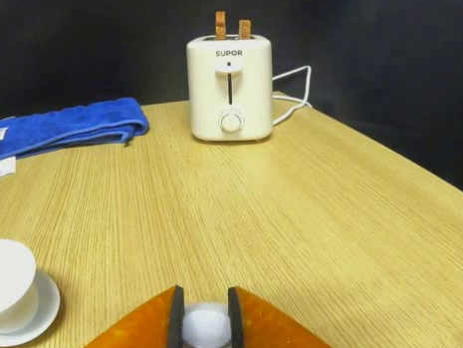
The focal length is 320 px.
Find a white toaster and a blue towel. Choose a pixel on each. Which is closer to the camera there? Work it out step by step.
White toaster: pixel (227, 63), depth ≈ 42.2 cm
Blue towel: pixel (108, 121), depth ≈ 51.8 cm
Comparison: 42.2 < 51.8
Answer: white toaster
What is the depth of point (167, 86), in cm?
68.0
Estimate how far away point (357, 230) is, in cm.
25.5
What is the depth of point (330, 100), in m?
0.770
